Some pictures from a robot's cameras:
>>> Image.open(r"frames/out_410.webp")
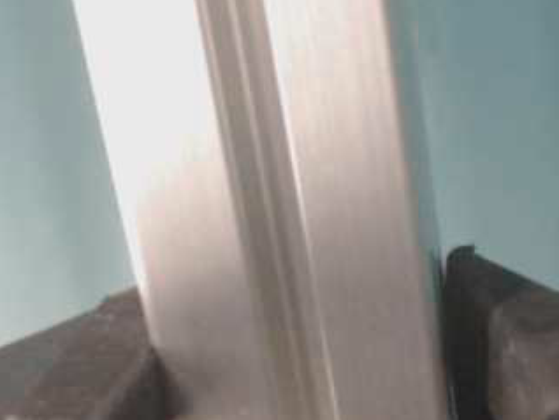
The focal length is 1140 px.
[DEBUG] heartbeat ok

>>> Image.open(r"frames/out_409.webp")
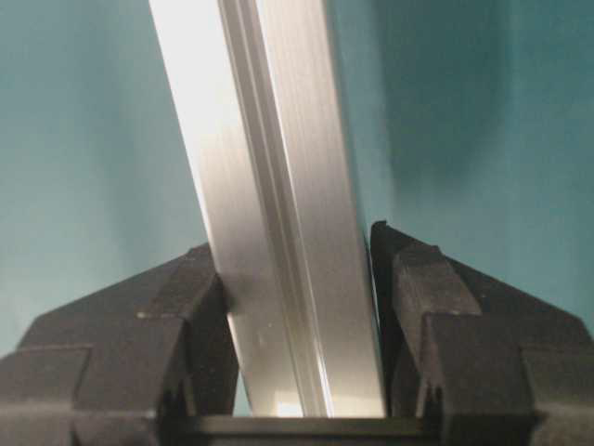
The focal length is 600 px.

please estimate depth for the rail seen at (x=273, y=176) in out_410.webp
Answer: 11.4 cm
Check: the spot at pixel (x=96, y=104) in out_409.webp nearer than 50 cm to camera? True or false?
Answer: true
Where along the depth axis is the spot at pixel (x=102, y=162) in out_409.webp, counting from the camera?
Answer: 24.7 cm
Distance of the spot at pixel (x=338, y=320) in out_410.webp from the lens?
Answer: 11.6 cm
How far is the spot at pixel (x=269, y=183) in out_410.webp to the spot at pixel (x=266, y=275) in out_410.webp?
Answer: 1.0 cm
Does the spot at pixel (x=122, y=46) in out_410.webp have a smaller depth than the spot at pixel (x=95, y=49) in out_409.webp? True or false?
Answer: true
